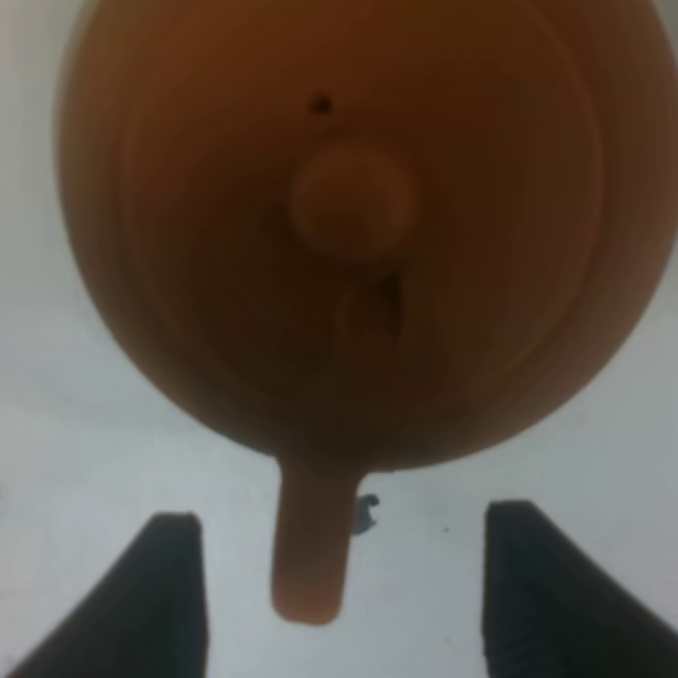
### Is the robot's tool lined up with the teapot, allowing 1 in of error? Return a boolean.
false

